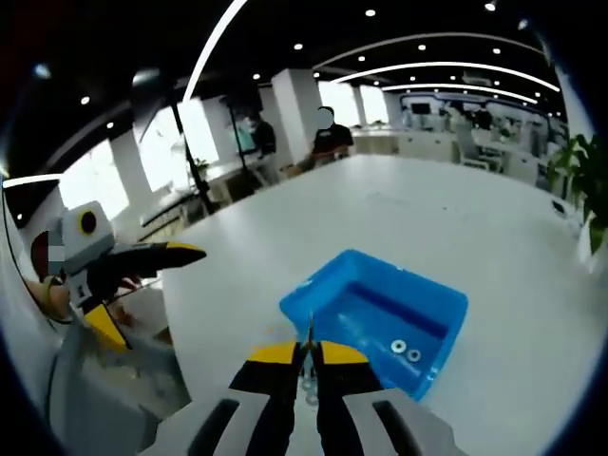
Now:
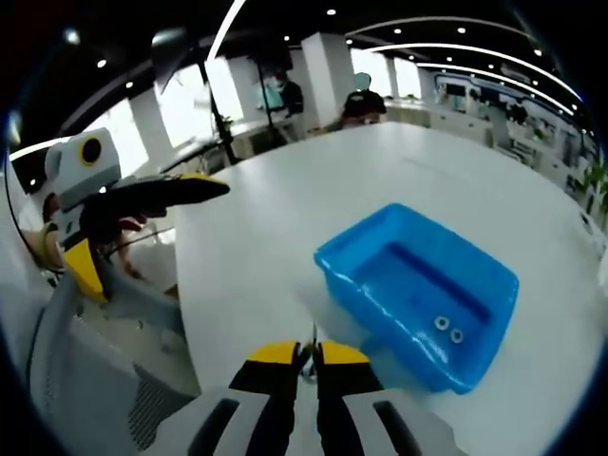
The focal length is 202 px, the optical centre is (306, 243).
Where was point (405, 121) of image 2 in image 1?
[373, 149]
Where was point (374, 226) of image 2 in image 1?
[332, 272]
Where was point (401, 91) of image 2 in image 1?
[368, 118]
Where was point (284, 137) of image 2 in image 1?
[258, 178]
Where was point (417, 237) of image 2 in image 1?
[372, 276]
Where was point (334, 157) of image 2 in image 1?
[303, 201]
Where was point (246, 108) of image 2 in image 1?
[221, 151]
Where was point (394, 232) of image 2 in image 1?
[353, 273]
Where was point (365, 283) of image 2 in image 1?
[329, 321]
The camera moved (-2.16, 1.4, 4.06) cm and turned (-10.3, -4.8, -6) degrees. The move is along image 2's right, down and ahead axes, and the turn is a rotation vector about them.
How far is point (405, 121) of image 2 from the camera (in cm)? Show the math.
In image 1: (373, 149)
Lens distortion: too large to triangulate
Depth ≈ 252.1 cm
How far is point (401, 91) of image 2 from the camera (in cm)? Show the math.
In image 1: (368, 118)
Lens distortion: too large to triangulate
Depth ≈ 405.0 cm
